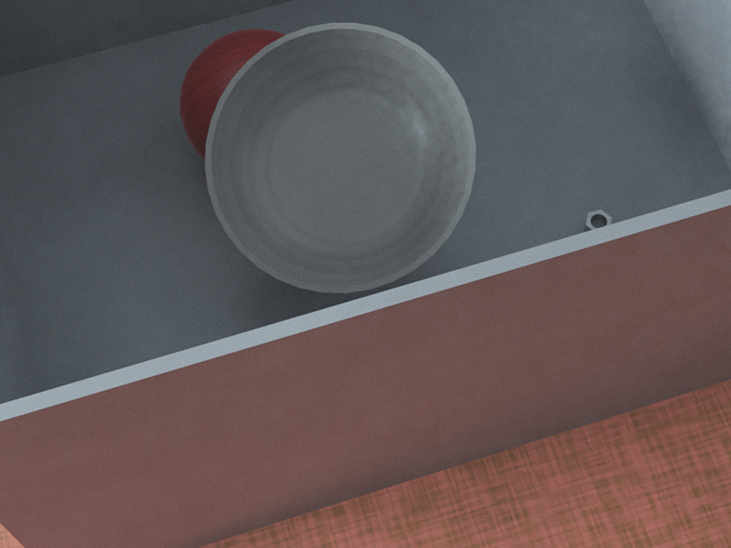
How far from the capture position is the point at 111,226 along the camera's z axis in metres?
0.690

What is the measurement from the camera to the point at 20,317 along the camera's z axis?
0.668 m

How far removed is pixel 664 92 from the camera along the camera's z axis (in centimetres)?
72.6

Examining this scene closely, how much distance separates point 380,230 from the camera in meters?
0.632

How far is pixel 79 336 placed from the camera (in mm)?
663

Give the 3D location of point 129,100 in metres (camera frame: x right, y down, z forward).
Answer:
(-0.133, -0.097, 0.725)

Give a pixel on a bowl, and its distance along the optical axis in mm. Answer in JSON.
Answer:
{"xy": [340, 157], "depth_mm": 638}

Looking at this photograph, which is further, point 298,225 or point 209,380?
point 298,225

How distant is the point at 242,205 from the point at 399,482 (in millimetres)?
156

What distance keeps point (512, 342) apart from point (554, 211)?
20.5 cm

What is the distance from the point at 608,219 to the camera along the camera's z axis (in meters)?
0.684

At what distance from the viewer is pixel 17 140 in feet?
2.342

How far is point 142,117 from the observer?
0.720 metres

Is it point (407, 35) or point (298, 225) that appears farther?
point (407, 35)

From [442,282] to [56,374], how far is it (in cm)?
28.8

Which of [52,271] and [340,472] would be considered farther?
[52,271]

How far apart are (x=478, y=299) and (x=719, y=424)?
9.68 inches

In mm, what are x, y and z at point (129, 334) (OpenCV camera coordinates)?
(-122, 31, 663)
